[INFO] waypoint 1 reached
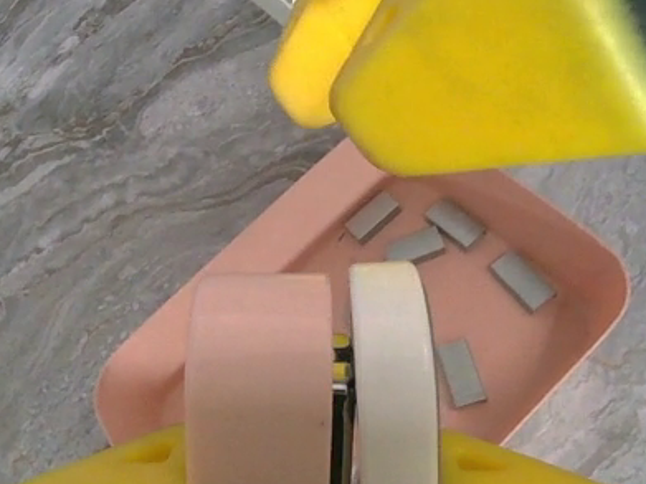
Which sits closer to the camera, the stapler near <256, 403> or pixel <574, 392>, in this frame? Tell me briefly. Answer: Looks like the stapler near <256, 403>.
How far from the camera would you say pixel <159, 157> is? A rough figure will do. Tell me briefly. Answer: About 37 centimeters from the camera.
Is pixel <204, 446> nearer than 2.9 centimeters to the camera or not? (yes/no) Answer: No
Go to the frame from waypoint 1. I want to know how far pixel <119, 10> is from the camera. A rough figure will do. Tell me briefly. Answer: That's 44 centimeters.
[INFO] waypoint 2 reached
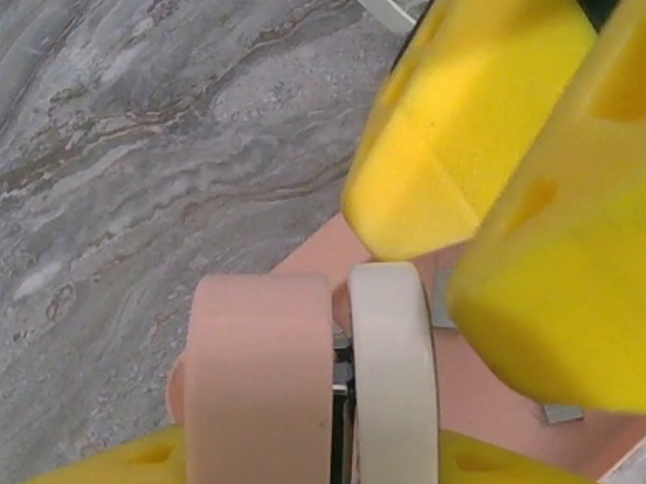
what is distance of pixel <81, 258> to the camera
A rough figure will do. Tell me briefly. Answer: About 36 centimeters from the camera.
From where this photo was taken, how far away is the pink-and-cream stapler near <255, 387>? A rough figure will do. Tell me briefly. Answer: About 7 centimeters.
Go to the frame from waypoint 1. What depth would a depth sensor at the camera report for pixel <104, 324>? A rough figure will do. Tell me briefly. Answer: Roughly 33 centimeters from the viewpoint.
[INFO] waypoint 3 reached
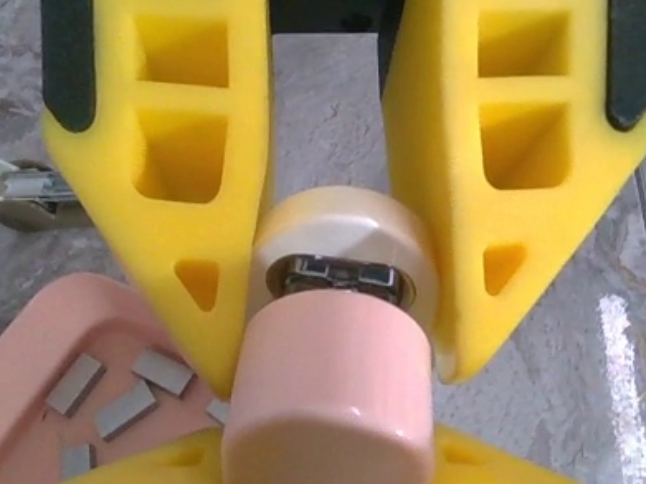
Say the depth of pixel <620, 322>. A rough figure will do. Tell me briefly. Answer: Approximately 27 centimeters.
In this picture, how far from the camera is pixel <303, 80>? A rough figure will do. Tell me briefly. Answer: I'd say 36 centimeters.
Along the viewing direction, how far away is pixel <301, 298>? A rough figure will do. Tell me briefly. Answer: Its depth is about 7 centimeters.
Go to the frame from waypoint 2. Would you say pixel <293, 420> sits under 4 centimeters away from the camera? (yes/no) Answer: No
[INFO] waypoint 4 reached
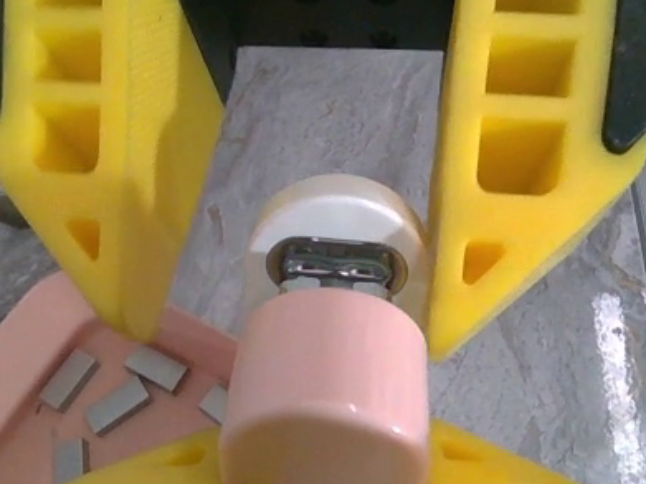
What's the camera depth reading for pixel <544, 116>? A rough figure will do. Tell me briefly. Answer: It's roughly 8 centimeters from the lens.
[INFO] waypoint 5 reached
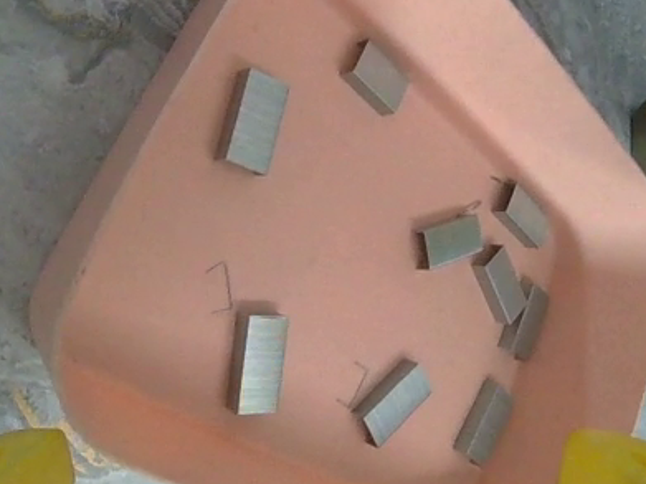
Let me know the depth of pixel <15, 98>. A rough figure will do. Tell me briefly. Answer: Roughly 13 centimeters from the viewpoint.
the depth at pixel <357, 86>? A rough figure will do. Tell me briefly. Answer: About 18 centimeters from the camera.
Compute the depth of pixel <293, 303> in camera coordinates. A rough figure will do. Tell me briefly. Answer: 18 centimeters from the camera.
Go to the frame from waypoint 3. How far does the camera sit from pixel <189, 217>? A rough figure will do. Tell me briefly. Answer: It's 7 centimeters away.
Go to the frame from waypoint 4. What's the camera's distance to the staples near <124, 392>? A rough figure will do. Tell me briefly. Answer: It's roughly 27 centimeters from the lens.
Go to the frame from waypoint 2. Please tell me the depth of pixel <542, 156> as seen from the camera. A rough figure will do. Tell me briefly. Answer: 6 centimeters.
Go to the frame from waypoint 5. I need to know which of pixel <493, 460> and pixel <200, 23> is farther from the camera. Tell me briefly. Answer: Pixel <493, 460> is more distant.
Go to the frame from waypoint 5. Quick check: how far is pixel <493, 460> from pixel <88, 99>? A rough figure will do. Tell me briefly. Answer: approx 18 centimeters
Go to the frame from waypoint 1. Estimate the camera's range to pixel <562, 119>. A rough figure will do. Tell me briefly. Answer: Estimated at 7 centimeters.
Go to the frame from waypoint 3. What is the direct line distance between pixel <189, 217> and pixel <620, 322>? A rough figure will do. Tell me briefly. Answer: About 25 centimeters apart.
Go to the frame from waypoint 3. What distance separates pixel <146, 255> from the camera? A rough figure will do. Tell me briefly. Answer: That's 7 centimeters.
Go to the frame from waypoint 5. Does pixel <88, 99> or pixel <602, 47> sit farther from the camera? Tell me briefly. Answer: pixel <602, 47>
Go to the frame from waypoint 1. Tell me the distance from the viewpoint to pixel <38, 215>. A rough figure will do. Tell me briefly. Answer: Pixel <38, 215> sits about 37 centimeters away.
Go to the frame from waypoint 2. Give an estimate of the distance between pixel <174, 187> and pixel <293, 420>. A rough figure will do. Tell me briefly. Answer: About 31 centimeters apart.
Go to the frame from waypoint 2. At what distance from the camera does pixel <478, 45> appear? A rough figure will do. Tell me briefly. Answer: About 11 centimeters.
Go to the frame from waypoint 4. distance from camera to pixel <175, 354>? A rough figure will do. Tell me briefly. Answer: 28 centimeters, roughly.
